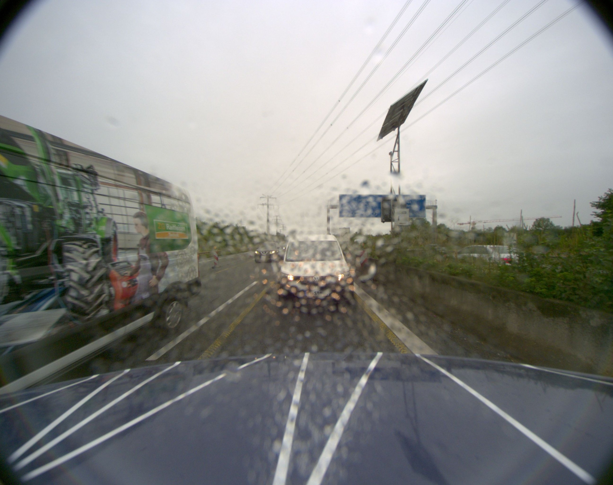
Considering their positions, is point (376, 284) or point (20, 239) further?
point (376, 284)

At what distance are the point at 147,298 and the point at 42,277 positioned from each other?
1.32m

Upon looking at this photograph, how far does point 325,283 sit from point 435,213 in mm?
43465

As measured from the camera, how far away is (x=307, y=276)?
15.8 ft

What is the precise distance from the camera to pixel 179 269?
3920 millimetres

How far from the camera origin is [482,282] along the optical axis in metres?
4.02

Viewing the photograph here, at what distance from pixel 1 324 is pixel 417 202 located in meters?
45.0

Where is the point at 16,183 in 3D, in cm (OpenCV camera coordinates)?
(-242, -50, 178)

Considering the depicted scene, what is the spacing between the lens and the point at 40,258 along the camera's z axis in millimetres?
1886

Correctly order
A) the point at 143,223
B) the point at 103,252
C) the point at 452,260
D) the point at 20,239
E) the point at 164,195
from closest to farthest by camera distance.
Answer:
the point at 20,239
the point at 103,252
the point at 143,223
the point at 164,195
the point at 452,260

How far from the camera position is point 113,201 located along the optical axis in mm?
2702

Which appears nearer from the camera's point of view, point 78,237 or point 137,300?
point 78,237

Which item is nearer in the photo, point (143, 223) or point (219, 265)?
point (143, 223)

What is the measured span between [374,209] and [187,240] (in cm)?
3888

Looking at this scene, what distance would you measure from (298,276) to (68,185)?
3685mm

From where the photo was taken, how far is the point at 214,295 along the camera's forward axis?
23.5 ft

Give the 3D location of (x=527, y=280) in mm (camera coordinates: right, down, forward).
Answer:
(3119, 504, 3059)

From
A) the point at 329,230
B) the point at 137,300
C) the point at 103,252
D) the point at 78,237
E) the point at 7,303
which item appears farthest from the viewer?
the point at 329,230

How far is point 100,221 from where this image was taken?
2.49m

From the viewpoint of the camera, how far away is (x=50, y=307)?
1933 mm

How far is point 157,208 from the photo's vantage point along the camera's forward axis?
351 centimetres

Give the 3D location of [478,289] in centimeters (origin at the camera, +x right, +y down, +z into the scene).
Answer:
(304, 78, 384)

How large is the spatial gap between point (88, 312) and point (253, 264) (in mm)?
14989
